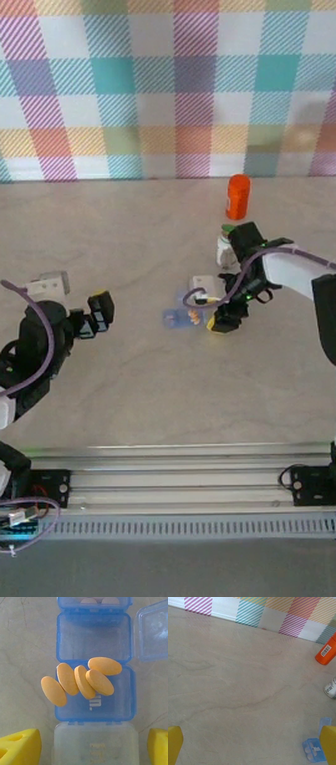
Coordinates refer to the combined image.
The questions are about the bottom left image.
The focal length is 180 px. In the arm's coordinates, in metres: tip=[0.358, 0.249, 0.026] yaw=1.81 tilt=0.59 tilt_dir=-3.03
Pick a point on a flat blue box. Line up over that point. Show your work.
Flat blue box: pixel (95, 643)
Going straight down, the gripper lands at: (93, 739)
Error right in the picture ≈ 0.003 m
Error up in the picture ≈ 0.055 m
Picture right, in the arm's axes = (cos(yaw), sin(yaw)) = (cos(1.81), sin(1.81)) = (-0.237, 0.972)
Picture up, in the arm's axes = (-sin(yaw), cos(yaw)) = (-0.972, -0.237)
Move = error right × picture right + error up × picture up = 0.003 × (-0.237, 0.972) + 0.055 × (-0.972, -0.237) = (-0.054, -0.010) m
New position = tip + move = (0.358, 0.249) + (-0.054, -0.010) = (0.304, 0.239) m
Distance to move = √((-0.054)² + (-0.010)²) = 0.055 m
Lined up before the move (within 0.02 m)? 0.055 ≥ 0.02, so no
